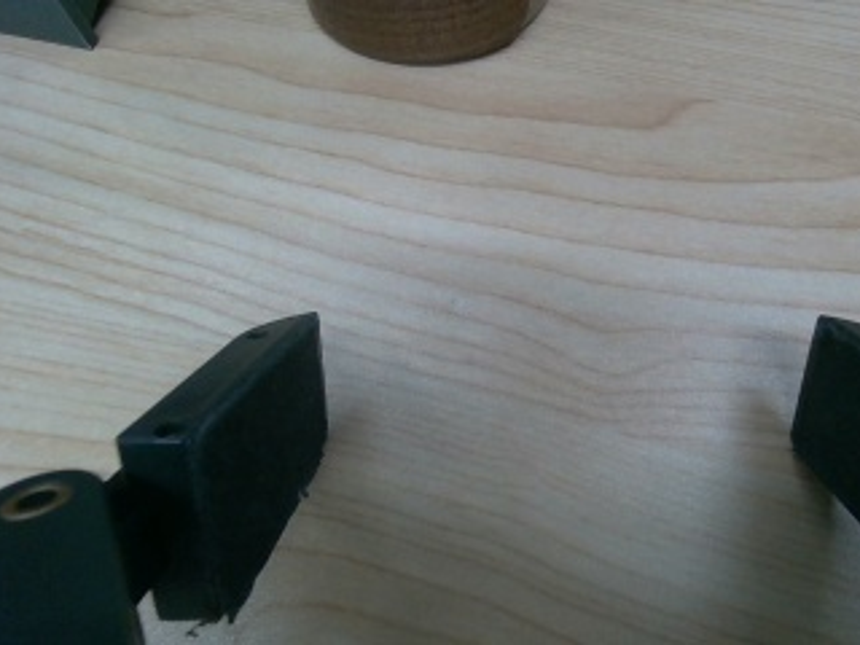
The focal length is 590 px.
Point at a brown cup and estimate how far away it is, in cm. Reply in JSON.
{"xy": [417, 33], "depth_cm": 13.6}
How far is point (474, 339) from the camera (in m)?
0.11
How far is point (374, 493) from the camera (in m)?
0.10
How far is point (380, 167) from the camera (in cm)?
13.0
